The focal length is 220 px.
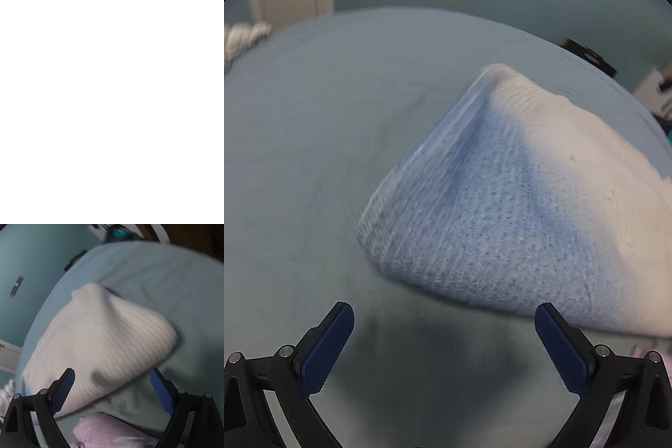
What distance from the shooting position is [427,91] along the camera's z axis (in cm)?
18.7

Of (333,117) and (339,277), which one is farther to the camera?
(333,117)

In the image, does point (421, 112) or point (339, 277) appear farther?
point (421, 112)

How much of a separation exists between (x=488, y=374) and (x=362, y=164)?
6.72 inches

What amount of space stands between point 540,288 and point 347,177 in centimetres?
15.2

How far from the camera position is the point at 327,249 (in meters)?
0.121

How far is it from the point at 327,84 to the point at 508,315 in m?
0.283

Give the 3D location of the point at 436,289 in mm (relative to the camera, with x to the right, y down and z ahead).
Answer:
(-7, 39, 124)

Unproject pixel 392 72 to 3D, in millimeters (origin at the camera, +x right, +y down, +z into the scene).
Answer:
(-61, -173, 194)

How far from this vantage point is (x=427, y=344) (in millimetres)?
115

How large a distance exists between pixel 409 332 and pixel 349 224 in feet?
0.257

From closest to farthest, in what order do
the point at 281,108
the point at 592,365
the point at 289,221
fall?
the point at 592,365 < the point at 289,221 < the point at 281,108

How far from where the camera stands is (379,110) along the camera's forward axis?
0.167 metres

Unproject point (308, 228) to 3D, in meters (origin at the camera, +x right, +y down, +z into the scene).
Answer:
(-0.093, 0.002, 0.122)

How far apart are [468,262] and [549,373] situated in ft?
0.356

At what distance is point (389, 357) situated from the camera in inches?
4.23

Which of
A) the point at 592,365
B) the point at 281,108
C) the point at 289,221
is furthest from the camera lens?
the point at 281,108

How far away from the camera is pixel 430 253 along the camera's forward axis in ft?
0.400

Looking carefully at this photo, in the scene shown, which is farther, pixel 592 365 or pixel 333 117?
pixel 333 117

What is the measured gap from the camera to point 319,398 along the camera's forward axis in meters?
0.086

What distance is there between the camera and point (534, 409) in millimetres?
105

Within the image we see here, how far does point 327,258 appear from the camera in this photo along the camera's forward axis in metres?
0.119

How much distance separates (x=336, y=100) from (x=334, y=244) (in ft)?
0.486
